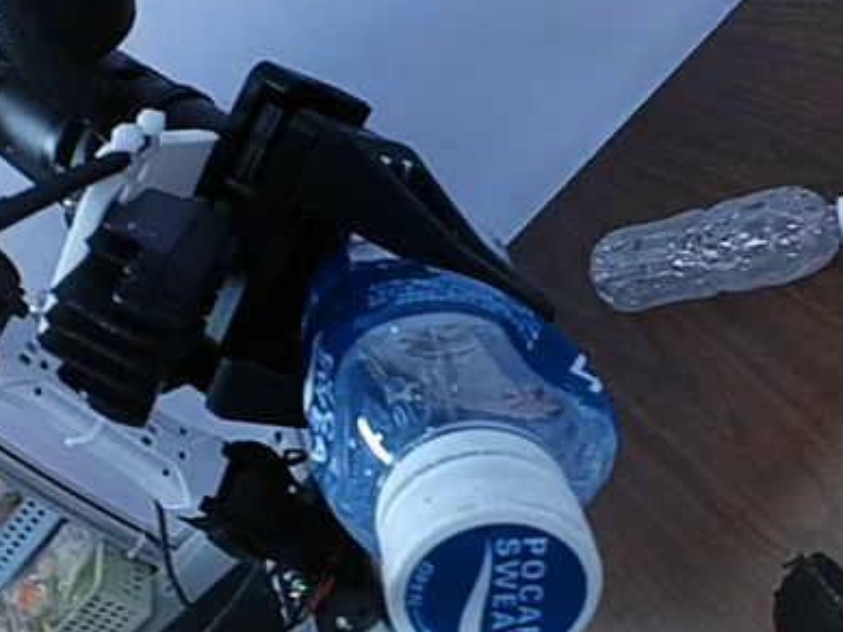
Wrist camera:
Query: Picture the camera frozen in place: which way must the bottle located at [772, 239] move to reach the horizontal centre of the image? Return JSON.
Result: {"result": "left"}
Query: To get to the white cap located at [488, 548] in this view, which way must the bottle slide, left or right? Return JSON.
Result: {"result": "left"}
Query: When the white cap located at [488, 548] is the comparison point, does the bottle sit closer to the camera or farther from it? Return JSON.
Result: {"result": "farther"}
Query: Does the white cap located at [488, 548] need to move down or up in the image so that it reaches the bottle? Return JSON.
Result: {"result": "up"}
